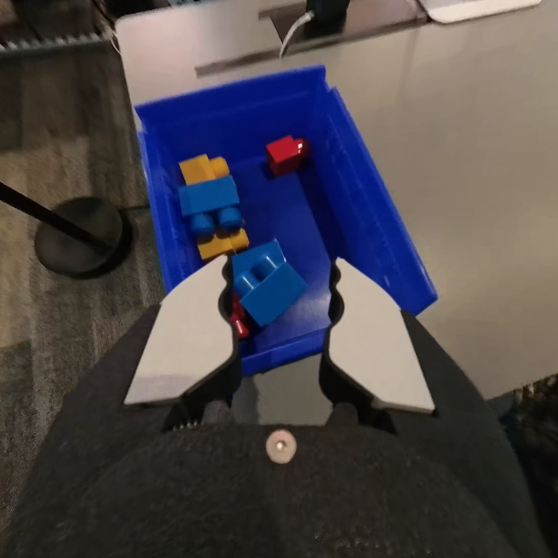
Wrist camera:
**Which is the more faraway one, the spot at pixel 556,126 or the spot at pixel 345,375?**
The spot at pixel 556,126.

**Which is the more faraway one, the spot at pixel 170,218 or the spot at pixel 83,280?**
The spot at pixel 83,280.

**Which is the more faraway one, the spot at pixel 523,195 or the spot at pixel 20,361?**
The spot at pixel 20,361.

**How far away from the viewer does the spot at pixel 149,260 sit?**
112.1 cm.

